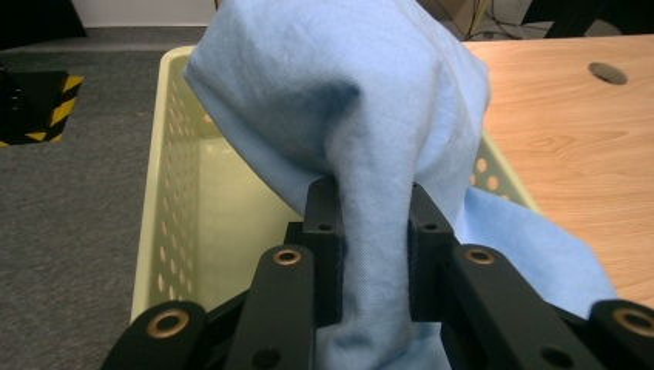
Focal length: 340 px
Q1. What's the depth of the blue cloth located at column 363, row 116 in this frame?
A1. Its depth is about 8.4 centimeters.

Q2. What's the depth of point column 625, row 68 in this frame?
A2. Its depth is about 45.5 centimeters.

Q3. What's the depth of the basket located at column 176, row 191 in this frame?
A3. Its depth is about 20.9 centimeters.

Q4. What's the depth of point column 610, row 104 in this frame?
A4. Its depth is about 40.1 centimeters.

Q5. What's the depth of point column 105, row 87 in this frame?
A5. Its depth is about 121.5 centimeters.

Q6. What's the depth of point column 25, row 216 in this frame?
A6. Its depth is about 89.2 centimeters.

